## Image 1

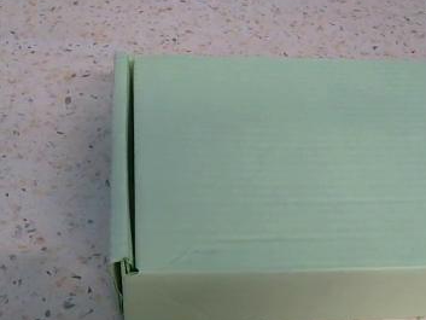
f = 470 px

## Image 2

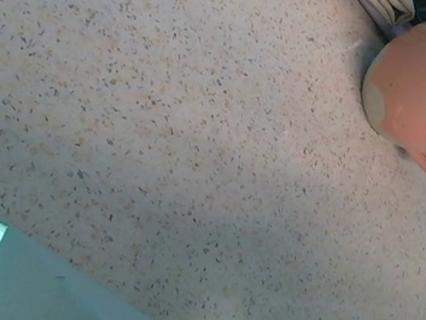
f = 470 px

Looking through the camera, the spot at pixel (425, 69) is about thirty-eight centimetres away.
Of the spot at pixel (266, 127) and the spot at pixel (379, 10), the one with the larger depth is the spot at pixel (379, 10).
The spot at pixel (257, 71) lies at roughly thirty-five centimetres from the camera.
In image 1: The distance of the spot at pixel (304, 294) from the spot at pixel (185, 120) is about seven centimetres.
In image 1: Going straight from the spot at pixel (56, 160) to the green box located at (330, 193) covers twelve centimetres.
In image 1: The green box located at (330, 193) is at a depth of sixteen centimetres.
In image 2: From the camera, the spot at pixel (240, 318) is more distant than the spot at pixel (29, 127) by eight centimetres.
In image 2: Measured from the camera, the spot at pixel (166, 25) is thirty centimetres away.
